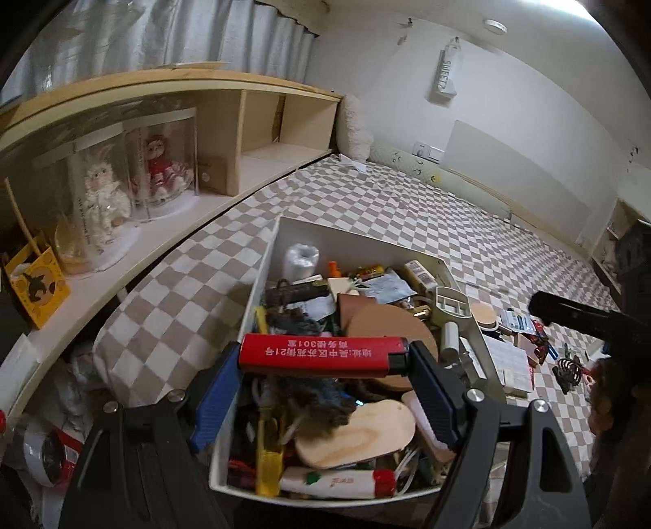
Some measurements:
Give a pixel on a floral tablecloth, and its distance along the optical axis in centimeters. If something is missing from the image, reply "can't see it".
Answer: can't see it
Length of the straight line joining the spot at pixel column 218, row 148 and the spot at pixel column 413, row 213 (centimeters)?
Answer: 62.9 centimetres
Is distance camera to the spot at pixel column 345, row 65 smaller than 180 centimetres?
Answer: Yes
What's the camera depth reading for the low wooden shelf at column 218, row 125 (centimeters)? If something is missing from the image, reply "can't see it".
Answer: 42.0 centimetres
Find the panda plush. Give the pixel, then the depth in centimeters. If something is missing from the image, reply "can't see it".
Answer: can't see it
